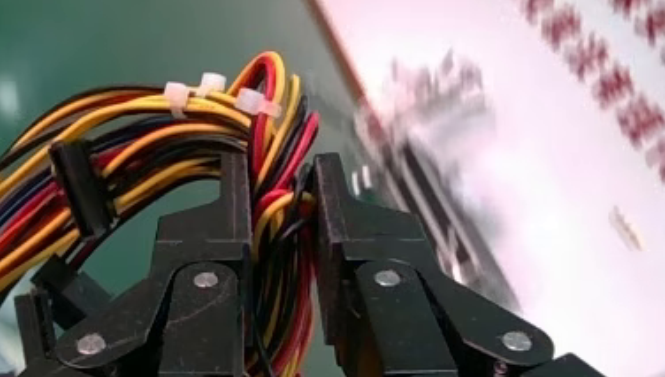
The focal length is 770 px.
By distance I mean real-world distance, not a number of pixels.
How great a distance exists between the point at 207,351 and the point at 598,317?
3.01 metres

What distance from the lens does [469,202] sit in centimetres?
329.7

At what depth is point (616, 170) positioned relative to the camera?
3084 mm

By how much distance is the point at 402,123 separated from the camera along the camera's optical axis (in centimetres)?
356.2

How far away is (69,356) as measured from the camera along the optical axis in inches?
3.80

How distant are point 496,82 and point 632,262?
96.4cm

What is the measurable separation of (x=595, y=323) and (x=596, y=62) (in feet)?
3.48

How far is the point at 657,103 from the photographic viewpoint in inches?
122.46

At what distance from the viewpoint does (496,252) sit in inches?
124.93

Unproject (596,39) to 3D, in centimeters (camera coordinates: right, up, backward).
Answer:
(106.9, 61.1, -331.1)

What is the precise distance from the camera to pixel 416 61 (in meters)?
3.65

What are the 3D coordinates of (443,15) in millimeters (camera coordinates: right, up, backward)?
(505, 812, -3691)

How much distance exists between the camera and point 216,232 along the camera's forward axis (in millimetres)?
130

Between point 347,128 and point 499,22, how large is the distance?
2.695 feet

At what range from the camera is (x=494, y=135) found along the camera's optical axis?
11.040 feet

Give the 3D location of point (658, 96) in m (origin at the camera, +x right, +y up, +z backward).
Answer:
(1.230, 0.353, -3.113)
